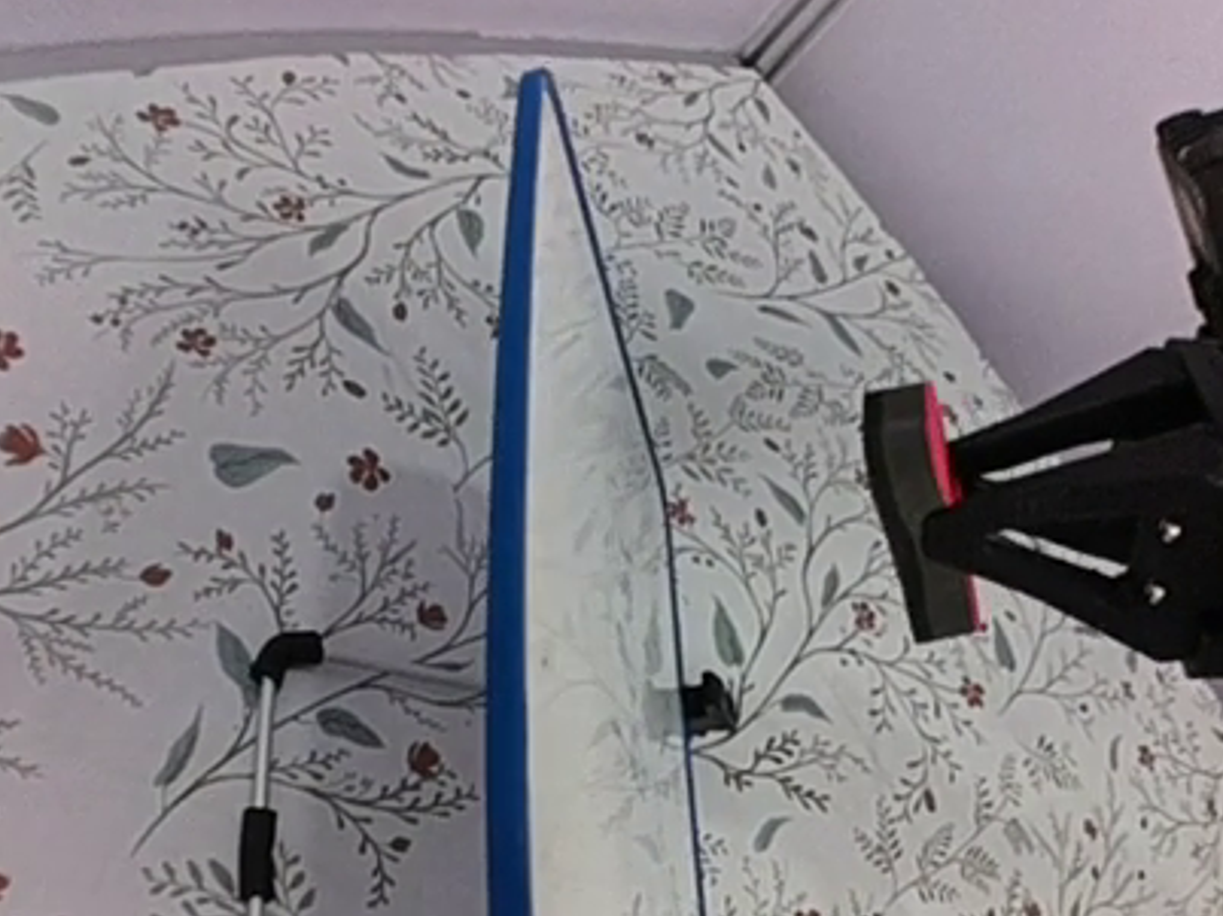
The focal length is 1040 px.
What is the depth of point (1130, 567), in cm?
26.1
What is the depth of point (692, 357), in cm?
50.8
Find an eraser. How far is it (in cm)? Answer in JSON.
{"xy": [914, 512], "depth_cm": 26.2}
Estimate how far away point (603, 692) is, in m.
0.213
